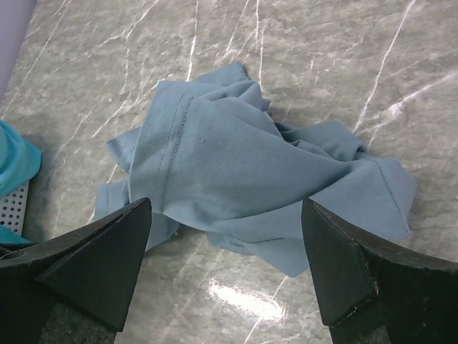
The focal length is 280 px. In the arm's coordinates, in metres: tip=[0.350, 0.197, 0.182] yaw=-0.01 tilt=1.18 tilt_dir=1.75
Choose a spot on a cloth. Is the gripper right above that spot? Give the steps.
Cloth: at (227, 172)
Spot straight below the gripper: (259, 215)
Gap right in the picture: about -0.007 m
Gap up in the picture: about 0.024 m
Picture right, in the arm's axes = (cos(yaw), sin(yaw)) = (cos(-0.01), sin(-0.01)) = (1.000, -0.010)
Picture up, in the arm's axes = (-sin(yaw), cos(yaw)) = (0.010, 1.000)
Move = gap right * picture right + gap up * picture up = -0.007 * (1.000, -0.010) + 0.024 * (0.010, 1.000) = (-0.007, 0.024) m
Goal = tip + move = (0.350, 0.197) + (-0.007, 0.024) = (0.343, 0.221) m
Distance to move = sqrt((-0.007)^2 + 0.024^2) = 0.025 m
Lined up (within 0.02 m)? 0.025 >= 0.02, so no
